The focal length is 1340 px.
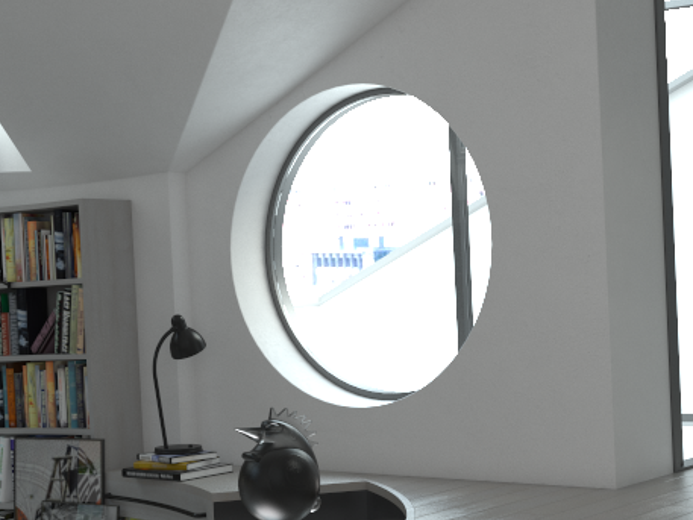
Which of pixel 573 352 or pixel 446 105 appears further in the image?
pixel 446 105

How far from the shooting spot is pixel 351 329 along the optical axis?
1043 inches

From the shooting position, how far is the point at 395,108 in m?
37.0

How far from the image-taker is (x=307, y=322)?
26601 mm

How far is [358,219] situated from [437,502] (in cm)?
3175

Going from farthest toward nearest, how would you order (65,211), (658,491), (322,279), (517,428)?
(322,279)
(65,211)
(517,428)
(658,491)

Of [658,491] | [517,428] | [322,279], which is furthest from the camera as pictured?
[322,279]

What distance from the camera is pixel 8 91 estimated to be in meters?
6.44

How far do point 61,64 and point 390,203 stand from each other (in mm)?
30948

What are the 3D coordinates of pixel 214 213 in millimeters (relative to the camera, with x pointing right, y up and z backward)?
(-657, 234, -6687)

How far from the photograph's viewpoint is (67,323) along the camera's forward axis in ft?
21.9

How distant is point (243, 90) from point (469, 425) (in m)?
1.81

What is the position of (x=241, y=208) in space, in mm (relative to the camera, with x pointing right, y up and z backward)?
(-518, 255, -6655)

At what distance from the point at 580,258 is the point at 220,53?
1710 mm

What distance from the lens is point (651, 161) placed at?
19.0 feet

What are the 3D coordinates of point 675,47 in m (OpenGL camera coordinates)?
(9.42, 6.10, -40.83)

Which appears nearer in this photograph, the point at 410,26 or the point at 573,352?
the point at 573,352

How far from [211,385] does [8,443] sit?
3.72ft

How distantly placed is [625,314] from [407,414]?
1.06 meters

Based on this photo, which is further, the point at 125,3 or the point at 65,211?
the point at 65,211

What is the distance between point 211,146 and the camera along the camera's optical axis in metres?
6.61

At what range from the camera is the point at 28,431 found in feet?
22.2

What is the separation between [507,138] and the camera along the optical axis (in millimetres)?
5696
